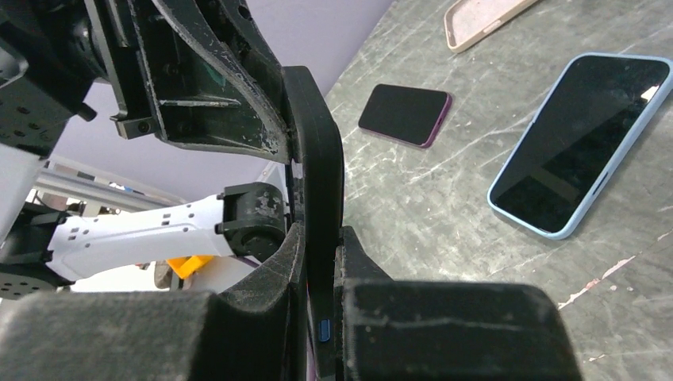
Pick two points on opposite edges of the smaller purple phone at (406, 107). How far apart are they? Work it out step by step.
True span: about 7.3 cm
Edge pixels: (396, 139), (413, 87)
Apparent span = sqrt((413 - 396)^2 + (139 - 87)^2) = 55 px
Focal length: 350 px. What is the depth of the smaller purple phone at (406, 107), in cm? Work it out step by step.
Depth = focal length * true span / apparent span = 350 * 7.3 / 55 = 46.5 cm
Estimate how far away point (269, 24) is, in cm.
56.4
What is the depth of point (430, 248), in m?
0.356
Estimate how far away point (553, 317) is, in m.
0.032
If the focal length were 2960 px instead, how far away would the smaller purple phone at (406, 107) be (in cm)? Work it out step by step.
Depth = focal length * true span / apparent span = 2960 * 7.3 / 55 = 392.9 cm
